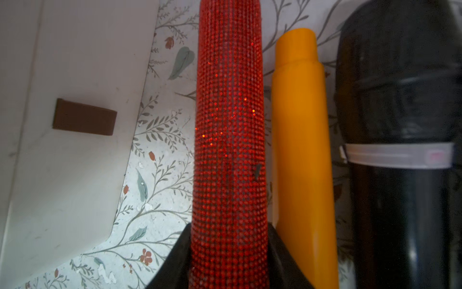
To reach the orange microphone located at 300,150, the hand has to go right.
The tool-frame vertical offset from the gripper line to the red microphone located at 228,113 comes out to seven centimetres up.
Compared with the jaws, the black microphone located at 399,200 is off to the right.
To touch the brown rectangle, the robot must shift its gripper eleven centimetres left, five centimetres up and six centimetres forward.
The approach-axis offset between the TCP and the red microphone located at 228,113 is one centimetre.
